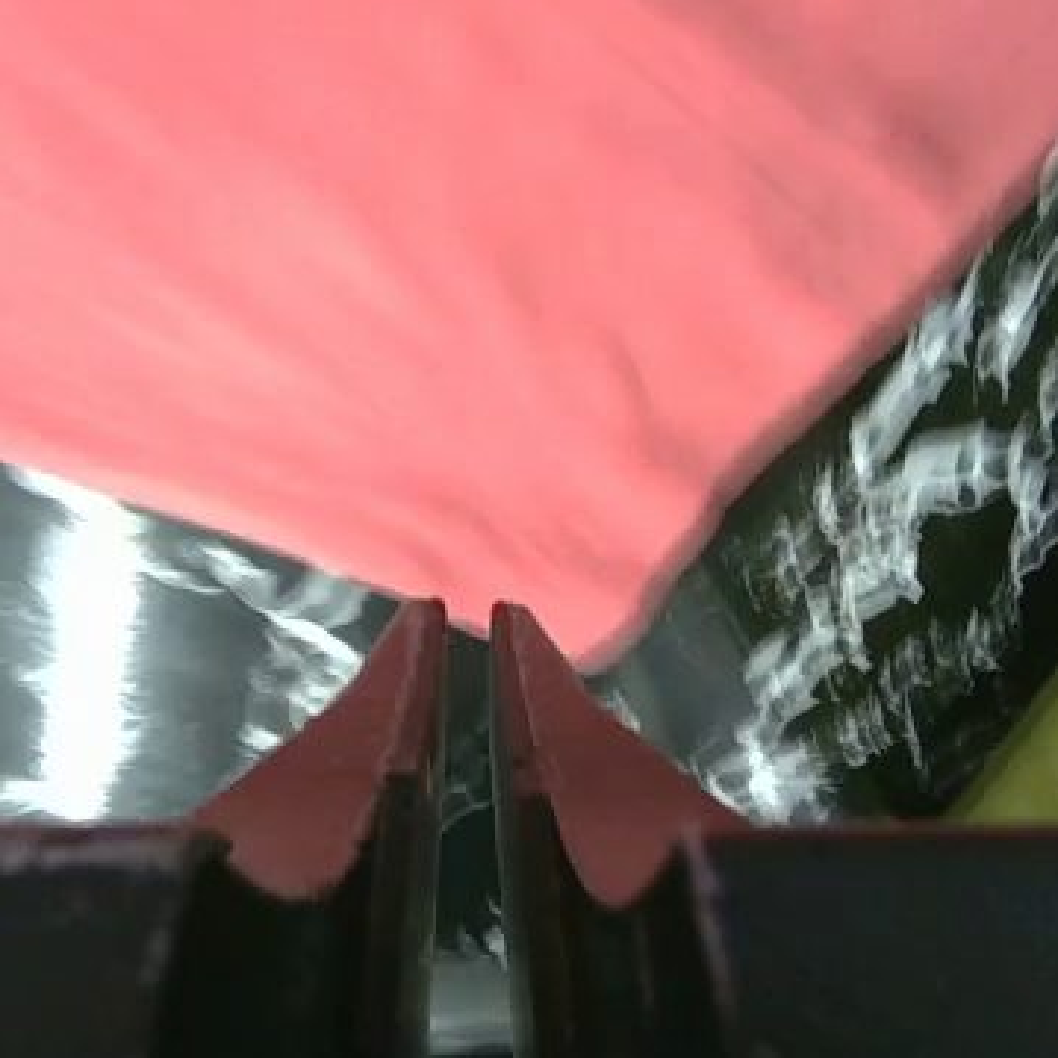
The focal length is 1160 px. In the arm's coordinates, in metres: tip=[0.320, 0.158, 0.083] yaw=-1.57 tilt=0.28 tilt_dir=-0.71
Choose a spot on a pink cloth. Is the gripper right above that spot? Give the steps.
Pink cloth: at (384, 166)
Going straight down, the gripper lands at: (387, 316)
Gap right in the picture ≈ 0.002 m
Gap up in the picture ≈ 0.029 m
Picture right, in the arm's axes = (cos(yaw), sin(yaw)) = (cos(-1.57), sin(-1.57)) = (0.001, -1.000)
Picture up, in the arm's axes = (-sin(yaw), cos(yaw)) = (1.000, 0.001)
Move = gap right × picture right + gap up × picture up = 0.002 × (0.001, -1.000) + 0.029 × (1.000, 0.001) = (0.029, -0.002) m
Target = tip + move = (0.320, 0.158) + (0.029, -0.002) = (0.349, 0.156) m
Distance to move = √(0.029² + (-0.002)²) = 0.029 m
Lined up (within 0.02 m)? 0.029 ≥ 0.02, so no
